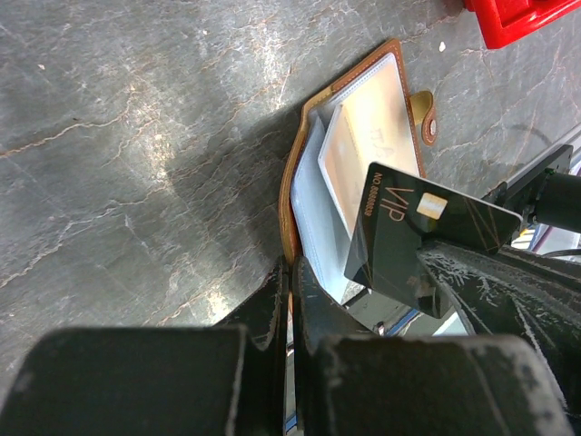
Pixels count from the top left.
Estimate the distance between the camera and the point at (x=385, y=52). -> Close to 0.203 m.
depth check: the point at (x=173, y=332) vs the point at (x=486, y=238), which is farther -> The point at (x=486, y=238) is further.
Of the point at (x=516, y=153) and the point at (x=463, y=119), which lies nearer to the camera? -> The point at (x=463, y=119) is in front.
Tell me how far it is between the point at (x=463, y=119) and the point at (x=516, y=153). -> I'd say 0.138 m.
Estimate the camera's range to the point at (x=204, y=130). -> The depth is 0.151 m.
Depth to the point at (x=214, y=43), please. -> It's about 0.143 m away.
